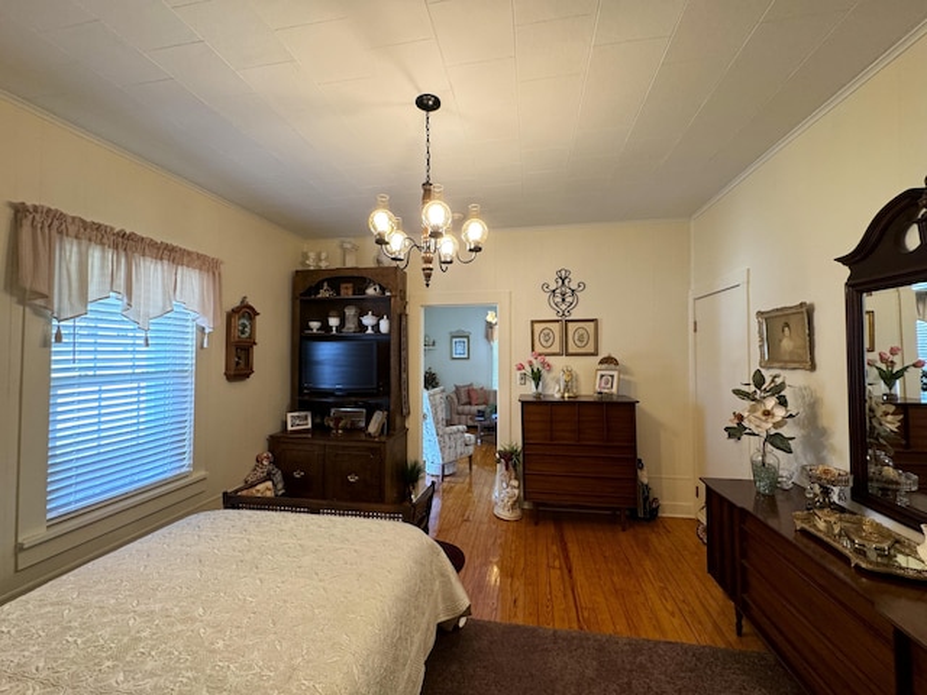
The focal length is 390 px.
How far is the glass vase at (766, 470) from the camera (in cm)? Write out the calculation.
Opposite edges: (764, 450), (764, 495)
Actual span: about 23.3 cm
Apparent span = 495 - 450 = 45 px
Depth = focal length * actual span / apparent span = 390 * 23.3 / 45 = 201.9 cm
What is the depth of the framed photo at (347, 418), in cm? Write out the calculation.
Opposite edges: (329, 418), (366, 418)
Actual span: about 36.7 cm
Apparent span = 366 - 329 = 37 px
Depth = focal length * actual span / apparent span = 390 * 36.7 / 37 = 386.8 cm
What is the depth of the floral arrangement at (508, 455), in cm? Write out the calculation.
Opposite edges: (515, 443), (515, 471)
Actual span: about 26.4 cm
Apparent span = 471 - 443 = 28 px
Depth = focal length * actual span / apparent span = 390 * 26.4 / 28 = 367.7 cm
